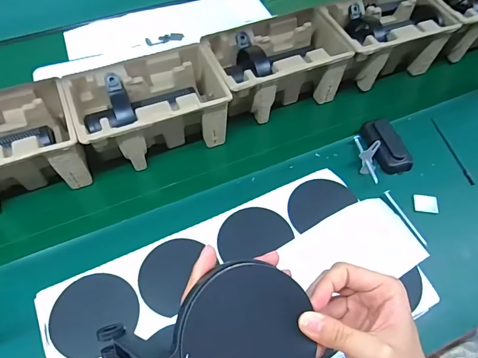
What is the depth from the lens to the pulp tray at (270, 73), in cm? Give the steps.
Edge pixels: (225, 83), (349, 42)
Physical size parallel to the image plane ≈ 23.0 cm
Size in pixels = sqrt((349 - 225)^2 + (83 - 42)^2) = 131 px
Focal length ≈ 370 px
Distance = focal length * physical size / size in pixels = 370 * 23.0 / 131 = 65.0 cm
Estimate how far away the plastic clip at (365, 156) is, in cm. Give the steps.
Edge pixels: (376, 140), (374, 183)
Physical size parallel to the image plane ≈ 7.0 cm
Size in pixels = sqrt((376 - 374)^2 + (183 - 140)^2) = 43 px
Distance = focal length * physical size / size in pixels = 370 * 7.0 / 43 = 60.2 cm
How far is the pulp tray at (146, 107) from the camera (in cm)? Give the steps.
Edge pixels: (75, 130), (229, 90)
Physical size parallel to the image plane ≈ 25.7 cm
Size in pixels = sqrt((229 - 75)^2 + (130 - 90)^2) = 159 px
Distance = focal length * physical size / size in pixels = 370 * 25.7 / 159 = 59.8 cm
